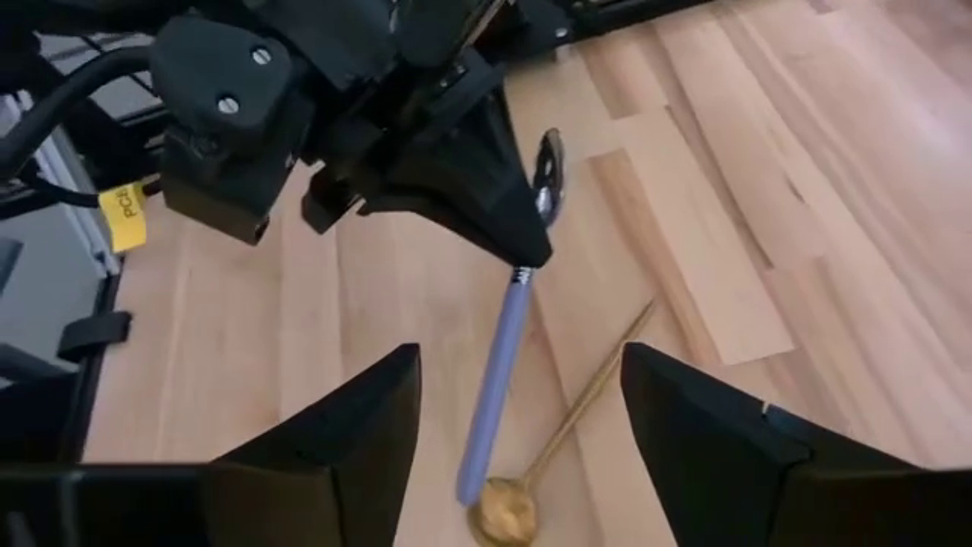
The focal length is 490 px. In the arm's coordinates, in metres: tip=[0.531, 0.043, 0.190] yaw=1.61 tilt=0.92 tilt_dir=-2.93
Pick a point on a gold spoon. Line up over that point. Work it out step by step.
Gold spoon: at (535, 471)
Going straight down, the gripper lands at: (578, 485)
Gap right in the picture ~ -0.023 m
Gap up in the picture ~ 0.008 m
Picture right, in the arm's axes = (cos(yaw), sin(yaw)) = (cos(1.61), sin(1.61)) = (-0.039, 0.999)
Picture up, in the arm's axes = (-sin(yaw), cos(yaw)) = (-0.999, -0.039)
Move = gap right * picture right + gap up * picture up = -0.023 * (-0.039, 0.999) + 0.008 * (-0.999, -0.039) = (-0.007, -0.023) m
New position = tip + move = (0.531, 0.043) + (-0.007, -0.023) = (0.524, 0.020) m
Length of the move = sqrt((-0.007)**2 + (-0.023)**2) = 0.024 m
Lined up before the move (within 0.02 m)? 0.024 >= 0.02, so no
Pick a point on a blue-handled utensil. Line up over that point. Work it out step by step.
Blue-handled utensil: at (497, 374)
Going straight down, the gripper lands at: (578, 485)
Gap right in the picture ~ -0.022 m
Gap up in the picture ~ 0.024 m
Picture right, in the arm's axes = (cos(yaw), sin(yaw)) = (cos(1.61), sin(1.61)) = (-0.039, 0.999)
Picture up, in the arm's axes = (-sin(yaw), cos(yaw)) = (-0.999, -0.039)
Move = gap right * picture right + gap up * picture up = -0.022 * (-0.039, 0.999) + 0.024 * (-0.999, -0.039) = (-0.023, -0.023) m
New position = tip + move = (0.531, 0.043) + (-0.023, -0.023) = (0.508, 0.020) m
Length of the move = sqrt((-0.023)**2 + (-0.023)**2) = 0.033 m
Lined up before the move (within 0.02 m)? 0.033 >= 0.02, so no
